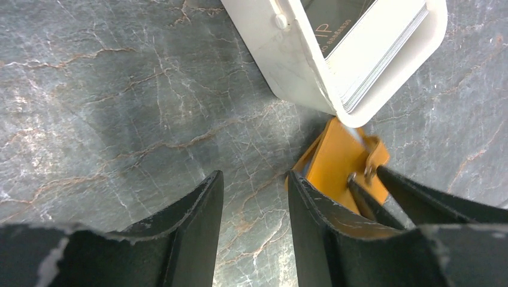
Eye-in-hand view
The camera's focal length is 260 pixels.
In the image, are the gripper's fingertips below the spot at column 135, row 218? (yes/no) No.
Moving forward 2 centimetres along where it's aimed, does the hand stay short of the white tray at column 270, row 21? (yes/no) Yes
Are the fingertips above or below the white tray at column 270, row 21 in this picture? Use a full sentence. The fingertips appear below the white tray at column 270, row 21 in the picture.
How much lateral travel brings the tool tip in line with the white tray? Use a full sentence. Compared with the fingertips, the white tray sits off to the side by 0.8 centimetres to the right.
